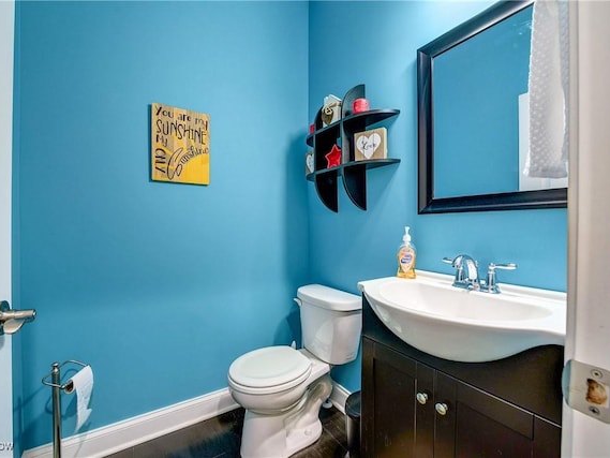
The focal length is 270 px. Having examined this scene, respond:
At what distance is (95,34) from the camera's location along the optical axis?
123cm

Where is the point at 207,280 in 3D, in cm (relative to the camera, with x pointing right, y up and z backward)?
(-56, -29, -153)

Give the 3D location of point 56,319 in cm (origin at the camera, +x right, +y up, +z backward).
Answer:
(-111, -40, -118)

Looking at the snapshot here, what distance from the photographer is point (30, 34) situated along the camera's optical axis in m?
1.10

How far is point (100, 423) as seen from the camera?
1.26m

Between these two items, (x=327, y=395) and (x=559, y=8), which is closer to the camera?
(x=559, y=8)

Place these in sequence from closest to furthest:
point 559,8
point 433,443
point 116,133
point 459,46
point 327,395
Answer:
1. point 559,8
2. point 433,443
3. point 459,46
4. point 116,133
5. point 327,395

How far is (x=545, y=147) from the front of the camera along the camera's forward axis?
22.4 inches

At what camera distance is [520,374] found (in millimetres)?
629

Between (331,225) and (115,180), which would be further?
(331,225)

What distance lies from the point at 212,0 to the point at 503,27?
144 cm

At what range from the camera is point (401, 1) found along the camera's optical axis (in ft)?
4.20

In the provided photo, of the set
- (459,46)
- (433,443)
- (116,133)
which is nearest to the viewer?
(433,443)

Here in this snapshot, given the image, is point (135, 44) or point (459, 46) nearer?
point (459, 46)

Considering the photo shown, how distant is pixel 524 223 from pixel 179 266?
1.51m

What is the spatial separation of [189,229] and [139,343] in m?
0.63

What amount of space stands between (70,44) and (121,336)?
1.36 metres

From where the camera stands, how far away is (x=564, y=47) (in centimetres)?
45

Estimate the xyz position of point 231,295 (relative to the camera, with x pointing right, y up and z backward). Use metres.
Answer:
(-0.44, -0.40, -1.60)

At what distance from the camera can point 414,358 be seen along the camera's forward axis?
0.83 m

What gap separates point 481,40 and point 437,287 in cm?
92

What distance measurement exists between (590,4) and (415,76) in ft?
3.38

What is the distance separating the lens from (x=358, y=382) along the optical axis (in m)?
1.51
